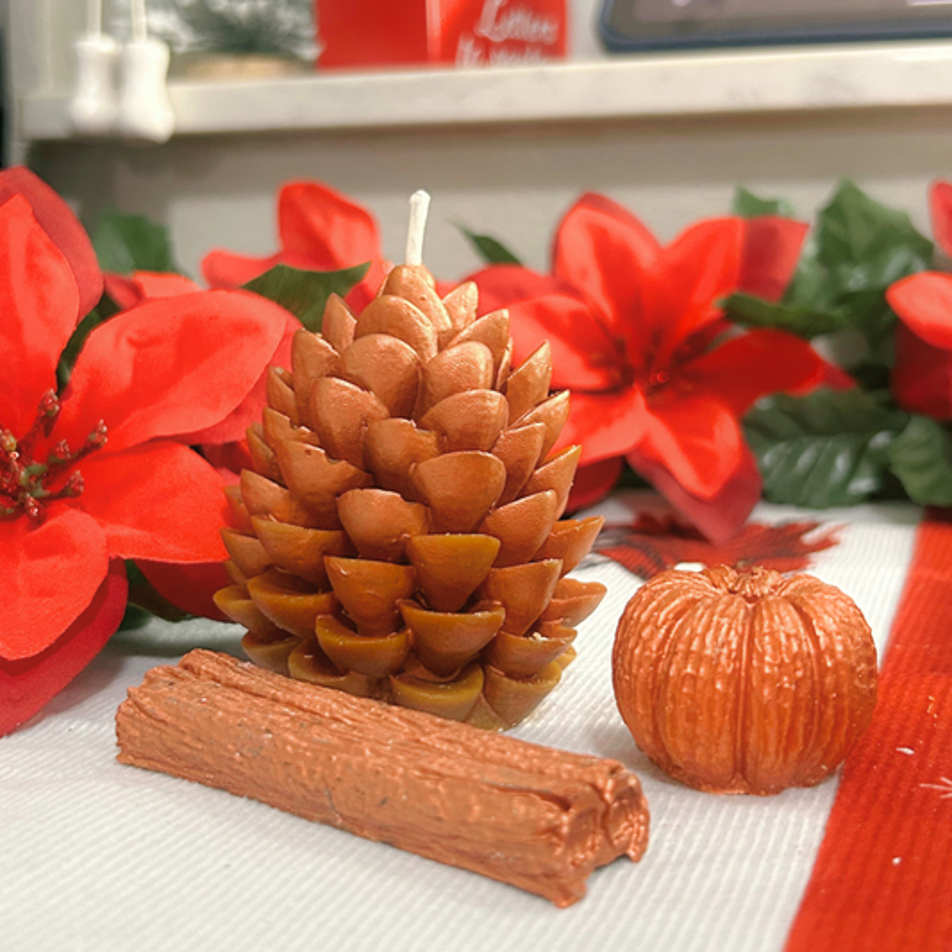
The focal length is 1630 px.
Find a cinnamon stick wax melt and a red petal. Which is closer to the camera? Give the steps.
Cinnamon stick wax melt: pixel (388, 772), depth ≈ 25.0 cm
Red petal: pixel (170, 367), depth ≈ 31.5 cm
Compare the depths: 25.0 < 31.5
Closer: cinnamon stick wax melt
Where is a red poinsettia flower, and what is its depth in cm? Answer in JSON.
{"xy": [652, 356], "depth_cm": 44.3}
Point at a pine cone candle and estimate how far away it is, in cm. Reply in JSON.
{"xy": [413, 513], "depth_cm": 27.4}
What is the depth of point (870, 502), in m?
0.488
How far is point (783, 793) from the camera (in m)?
0.270
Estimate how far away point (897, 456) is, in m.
0.464
